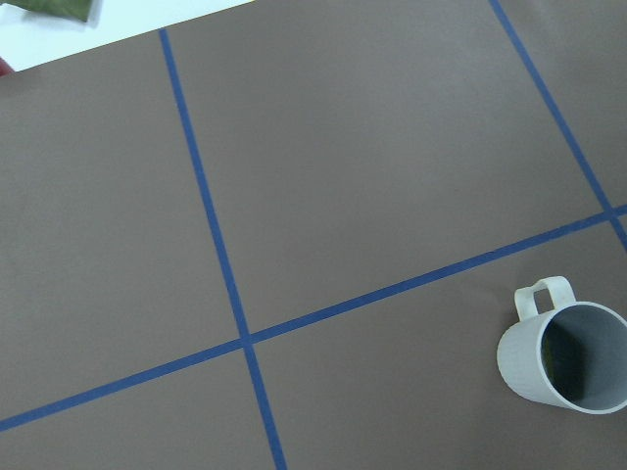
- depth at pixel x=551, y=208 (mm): 482
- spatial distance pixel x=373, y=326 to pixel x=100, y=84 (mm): 425
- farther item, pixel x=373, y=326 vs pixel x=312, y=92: pixel x=312, y=92
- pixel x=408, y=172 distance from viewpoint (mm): 498
